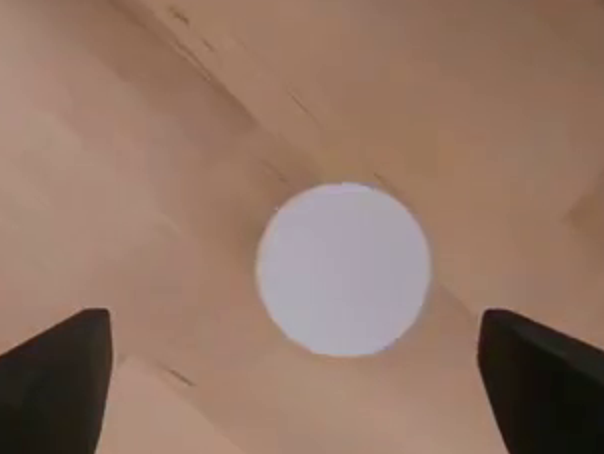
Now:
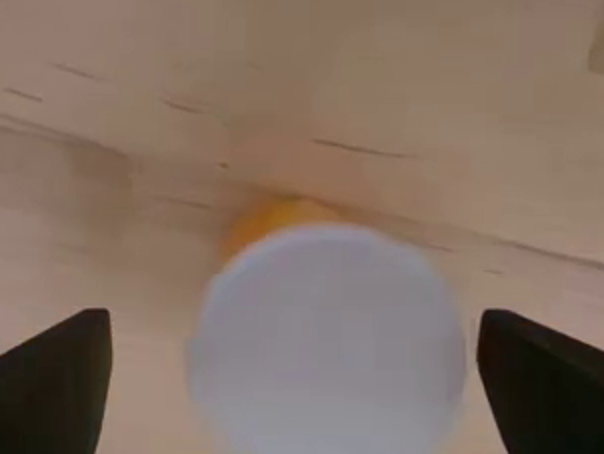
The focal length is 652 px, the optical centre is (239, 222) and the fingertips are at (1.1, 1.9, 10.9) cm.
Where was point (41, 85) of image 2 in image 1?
[220, 44]
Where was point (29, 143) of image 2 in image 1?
[193, 77]
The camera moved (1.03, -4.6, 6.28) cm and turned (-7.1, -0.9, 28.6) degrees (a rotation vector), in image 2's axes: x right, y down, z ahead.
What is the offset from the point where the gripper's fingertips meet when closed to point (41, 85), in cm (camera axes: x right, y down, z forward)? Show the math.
In image 1: (220, 44)
Lens distortion: small
With the camera's turn undone = (220, 44) rotated by (7.1, 0.9, -28.6) degrees = (123, -13)
Parallax in y = -13 - 85 = -98 px
Pixels from centre = -13 - 222 = -235 px
Depth = (focal length * move down - pixels from centre * move ahead) / parallax = (652 * (-4.6) - (-235) * 6.28) / (-98) = (-2999.2 - (-1475.8)) / (-98) = -1523.4 / (-98) = 15.5 cm
Right of the camera = (x - centre x) * depth / focal length = (41 - 239) * 15.5 / 652 = -4.7 cm
Down from the camera = (y - centre y) * depth / focal length = (85 - 222) * 15.5 / 652 = -3.3 cm
From the fingertips = (right, down, depth) - fingertips = (-4.7, -3.3, 15.5) - (1.1, 1.9, 10.9) = (-5.8, -5.2, 4.6) cm
Is that point where the fingertips would close? no
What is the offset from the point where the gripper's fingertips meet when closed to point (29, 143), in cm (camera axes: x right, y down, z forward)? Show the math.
In image 1: (193, 77)
Lens distortion: small
With the camera's turn undone = (193, 77) rotated by (7.1, 0.9, -28.6) degrees = (116, 32)
Parallax in y = 32 - 143 = -111 px
Pixels from centre = 32 - 222 = -190 px
Depth = (focal length * move down - pixels from centre * move ahead) / parallax = (652 * (-4.6) - (-190) * 6.28) / (-111) = (-2999.2 - (-1193.2)) / (-111) = -1806 / (-111) = 16.3 cm
Right of the camera = (x - centre x) * depth / focal length = (29 - 239) * 16.3 / 652 = -5.2 cm
Down from the camera = (y - centre y) * depth / focal length = (143 - 222) * 16.3 / 652 = -2.0 cm
From the fingertips = (right, down, depth) - fingertips = (-5.2, -2.0, 16.3) - (1.1, 1.9, 10.9) = (-6.3, -3.9, 5.4) cm
Is that point where the fingertips would close? no
